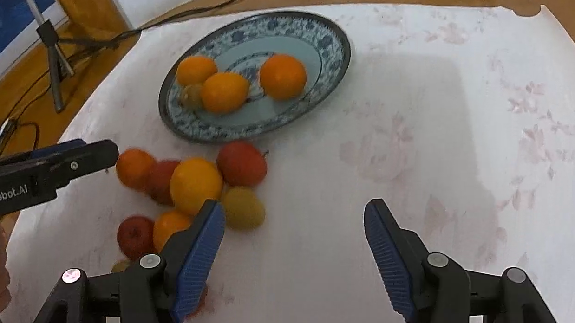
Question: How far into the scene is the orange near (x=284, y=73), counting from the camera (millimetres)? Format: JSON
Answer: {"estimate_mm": 199}

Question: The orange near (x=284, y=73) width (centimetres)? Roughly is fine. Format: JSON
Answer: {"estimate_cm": 3}

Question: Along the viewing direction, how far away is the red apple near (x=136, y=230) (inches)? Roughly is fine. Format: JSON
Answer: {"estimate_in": 6}

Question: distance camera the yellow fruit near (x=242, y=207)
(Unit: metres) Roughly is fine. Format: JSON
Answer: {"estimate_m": 0.15}

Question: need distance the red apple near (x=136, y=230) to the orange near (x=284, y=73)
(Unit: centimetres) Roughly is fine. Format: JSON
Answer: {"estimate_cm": 14}

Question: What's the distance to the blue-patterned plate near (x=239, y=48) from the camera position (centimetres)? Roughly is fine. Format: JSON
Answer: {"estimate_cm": 28}

